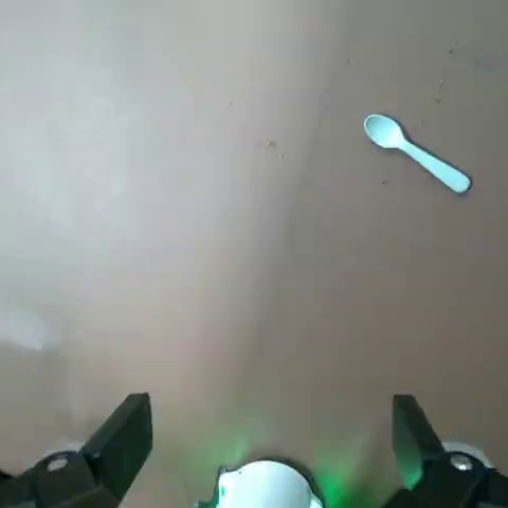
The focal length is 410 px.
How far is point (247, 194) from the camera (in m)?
0.563
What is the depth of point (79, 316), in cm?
65.7
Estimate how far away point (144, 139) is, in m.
0.555
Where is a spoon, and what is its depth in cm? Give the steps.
Location: (384, 131)
Opposite edges: (365, 120), (470, 183)
Span in the image = sqrt((470 - 365)^2 + (183 - 120)^2) = 122 px
Physical span: about 15.7 cm
Distance from the camera = focal length * physical span / span in the image = 410 * 15.7 / 122 = 52.8 cm
